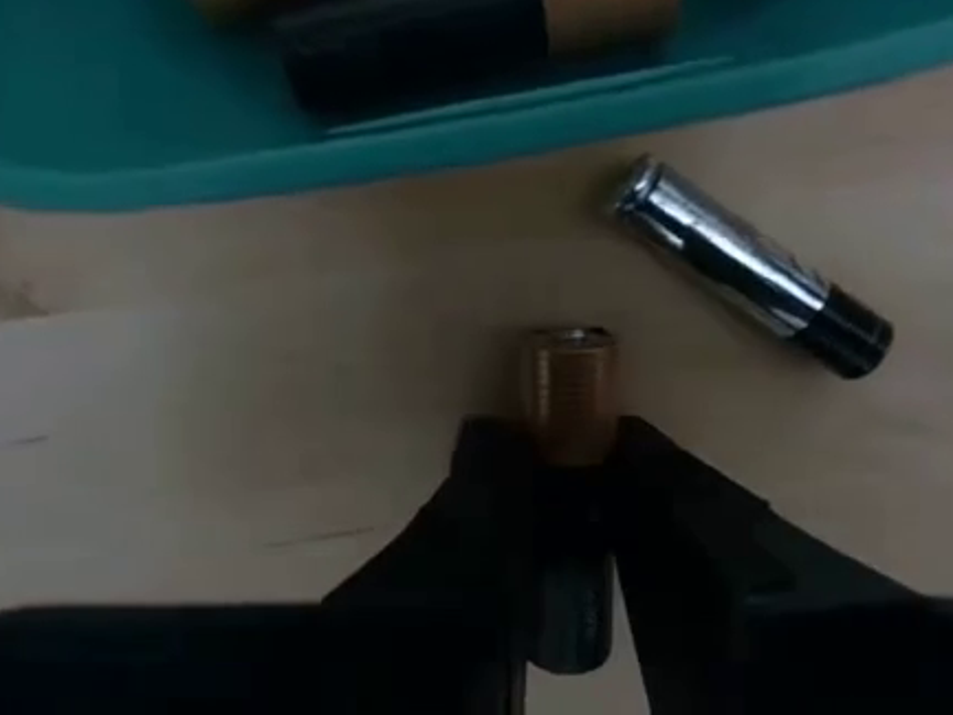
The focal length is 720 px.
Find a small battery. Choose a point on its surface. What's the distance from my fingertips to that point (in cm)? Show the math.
Where the fingertips would meet: at (568, 450), depth ≈ 11.0 cm
Small battery: at (745, 267), depth ≈ 9.5 cm
Forward = object depth − fingertip depth = 9.5 − 11.0 = -1.5 cm
Right of the fingertips ≈ 2.2 cm
Down from the fingertips ≈ -2.7 cm
Straight-line distance = √(forward² + right² + down²) = √((-1.5)² + 2.2² + (-2.7)²) = 3.8 cm
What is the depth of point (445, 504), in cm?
7.6
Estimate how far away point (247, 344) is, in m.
0.106
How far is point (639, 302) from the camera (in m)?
0.103
